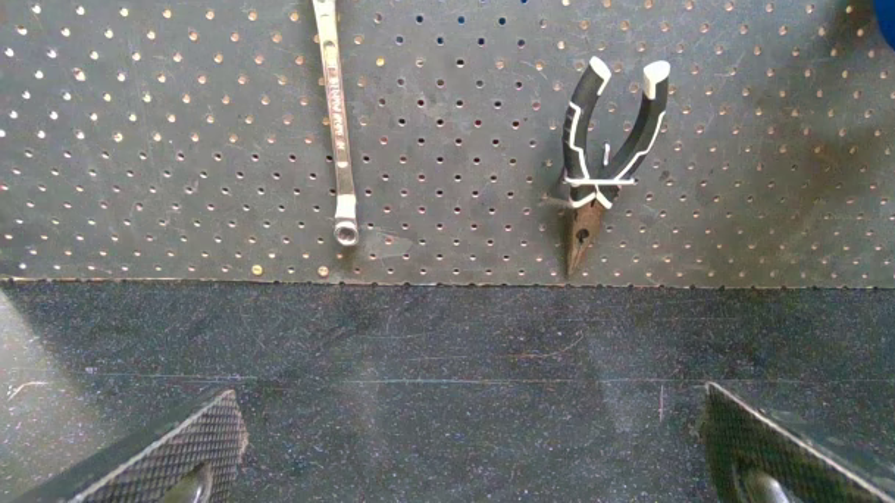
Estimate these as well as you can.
Question: Is the wrench at pixel <337, 106> right of the gripper or left of it?
Answer: Left

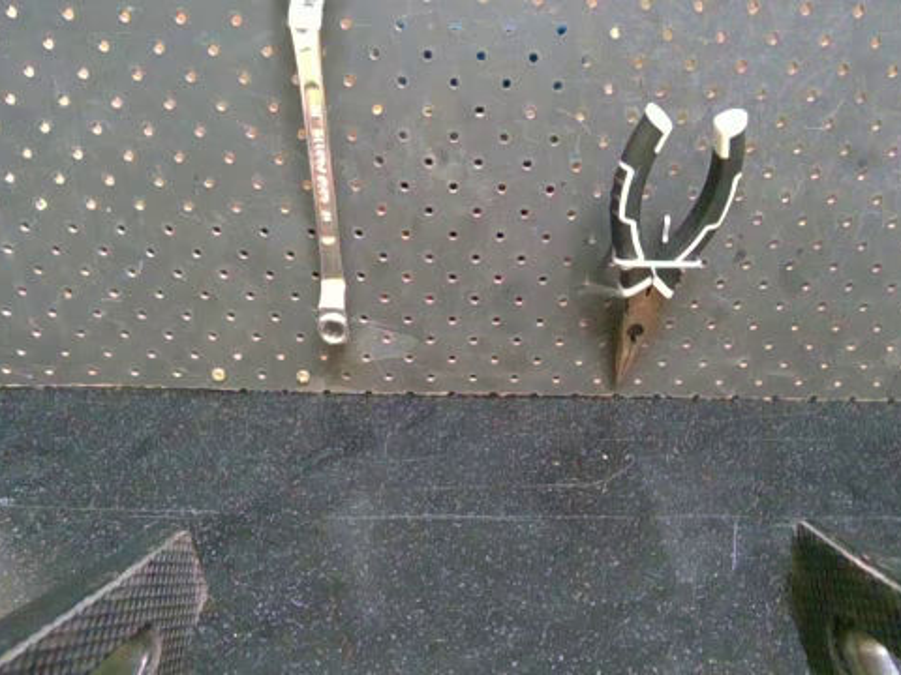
Question: Is the wrench at pixel <318, 169> right of the gripper or left of it?
Answer: Left

